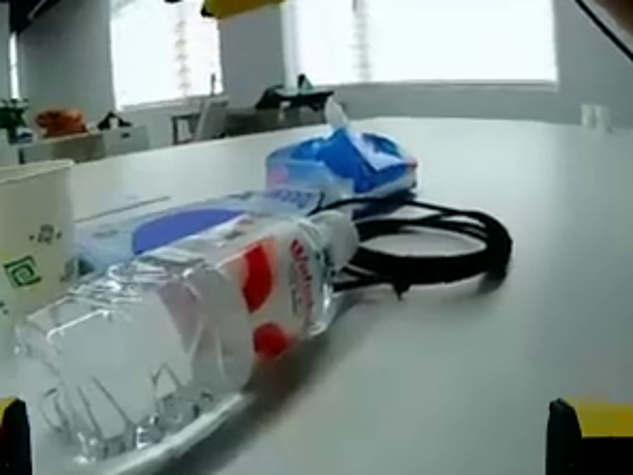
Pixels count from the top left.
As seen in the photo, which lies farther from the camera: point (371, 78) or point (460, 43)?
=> Of point (371, 78) and point (460, 43), the more distant from the viewpoint is point (371, 78).
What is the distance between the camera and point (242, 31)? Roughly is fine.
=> The range from the camera to point (242, 31) is 10 feet.
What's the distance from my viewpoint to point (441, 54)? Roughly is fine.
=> In this image, the depth of point (441, 54) is roughly 8 feet.
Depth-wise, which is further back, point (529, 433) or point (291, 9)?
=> As for point (529, 433) and point (291, 9), the farther away is point (291, 9).
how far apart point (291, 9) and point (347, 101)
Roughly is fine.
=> Point (347, 101) lies at a distance from point (291, 9) of about 3 feet.
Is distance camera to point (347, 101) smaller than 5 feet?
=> No
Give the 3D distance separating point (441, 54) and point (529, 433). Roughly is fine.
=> The straight-line distance between point (441, 54) and point (529, 433) is 8 feet.
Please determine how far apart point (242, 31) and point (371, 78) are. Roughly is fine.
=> Straight-line distance, point (242, 31) to point (371, 78): 4 feet.
